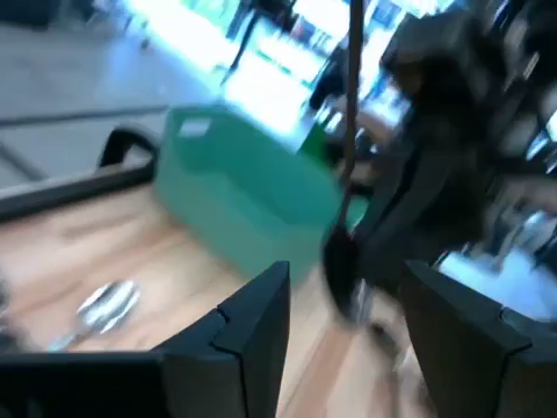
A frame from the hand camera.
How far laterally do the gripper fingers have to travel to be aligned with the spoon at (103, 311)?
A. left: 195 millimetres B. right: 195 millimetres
A. left: 195 millimetres
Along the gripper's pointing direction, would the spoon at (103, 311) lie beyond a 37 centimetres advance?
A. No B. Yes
A. No
